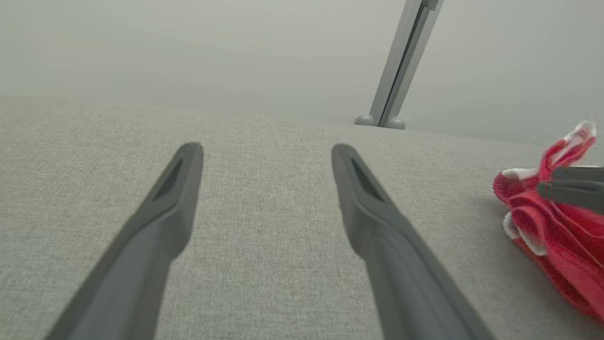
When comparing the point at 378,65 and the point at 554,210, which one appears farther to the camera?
the point at 378,65

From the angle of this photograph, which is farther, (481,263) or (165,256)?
(481,263)

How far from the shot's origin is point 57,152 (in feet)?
0.941

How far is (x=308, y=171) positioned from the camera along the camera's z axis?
322 millimetres

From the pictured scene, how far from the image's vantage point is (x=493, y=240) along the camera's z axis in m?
0.288

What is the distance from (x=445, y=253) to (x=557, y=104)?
705 mm

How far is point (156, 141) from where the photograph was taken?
0.327 meters

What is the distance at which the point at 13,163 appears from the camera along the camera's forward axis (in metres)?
0.265

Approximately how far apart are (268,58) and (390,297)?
635mm

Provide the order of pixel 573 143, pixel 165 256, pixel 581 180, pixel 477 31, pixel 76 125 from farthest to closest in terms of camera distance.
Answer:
pixel 477 31 → pixel 76 125 → pixel 573 143 → pixel 581 180 → pixel 165 256

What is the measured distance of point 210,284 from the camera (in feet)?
0.701

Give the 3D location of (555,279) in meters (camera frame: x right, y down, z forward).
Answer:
(0.176, 0.076, 0.253)

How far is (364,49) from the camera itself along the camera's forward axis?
2.146 ft

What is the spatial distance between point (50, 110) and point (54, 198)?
16.7 cm

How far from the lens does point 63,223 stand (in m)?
0.227

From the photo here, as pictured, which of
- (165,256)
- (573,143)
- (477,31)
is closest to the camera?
(165,256)

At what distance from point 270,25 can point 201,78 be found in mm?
178

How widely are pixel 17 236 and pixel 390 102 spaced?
2.215ft

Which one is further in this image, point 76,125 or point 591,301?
point 76,125

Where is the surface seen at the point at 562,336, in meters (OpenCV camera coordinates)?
(0.163, 0.104, 0.231)

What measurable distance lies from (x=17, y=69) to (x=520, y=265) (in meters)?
0.866

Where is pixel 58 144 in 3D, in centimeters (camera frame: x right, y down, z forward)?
(-22.5, -2.3, 29.6)

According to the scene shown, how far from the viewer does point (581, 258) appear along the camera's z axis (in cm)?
23.0
